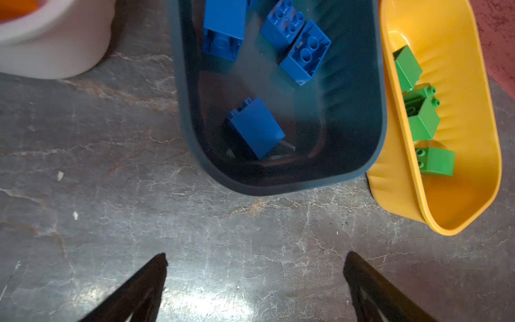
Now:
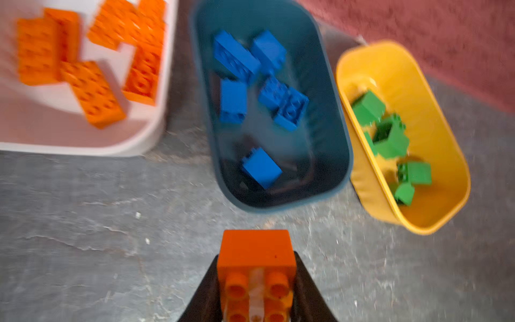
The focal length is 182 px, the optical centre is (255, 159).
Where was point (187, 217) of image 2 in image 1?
[142, 186]
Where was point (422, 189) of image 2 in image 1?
[440, 180]
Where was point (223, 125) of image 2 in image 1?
[207, 59]
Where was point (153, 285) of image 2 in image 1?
[82, 278]
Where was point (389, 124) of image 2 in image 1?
[420, 97]
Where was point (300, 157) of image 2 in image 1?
[308, 124]
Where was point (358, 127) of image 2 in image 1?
[397, 88]
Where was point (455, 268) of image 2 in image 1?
[449, 267]
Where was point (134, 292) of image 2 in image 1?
[50, 288]
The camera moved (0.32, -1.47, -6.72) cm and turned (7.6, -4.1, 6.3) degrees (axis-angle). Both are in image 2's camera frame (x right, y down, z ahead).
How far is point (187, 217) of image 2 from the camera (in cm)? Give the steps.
Match in image 1: (142, 186)
Lens distortion: small
With the camera's turn undone = (142, 186) rotated by (-7.6, 4.1, -6.3) degrees = (161, 221)
Shift in x = 161 - 187 = -26 px
Pixels from centre = 161 - 255 = -94 px
Depth = (focal length * move right - pixels from centre * move ahead) / shift = (182 * 0.32 - (-94) * (-6.72)) / (-26) = (58.24 - 631.68) / (-26) = -573.44 / (-26) = 22.1 cm
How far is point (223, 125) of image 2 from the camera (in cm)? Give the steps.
Match in image 1: (207, 59)
Lens distortion: small, but non-square pixels can throw off triangulation
Depth ≈ 24.5 cm
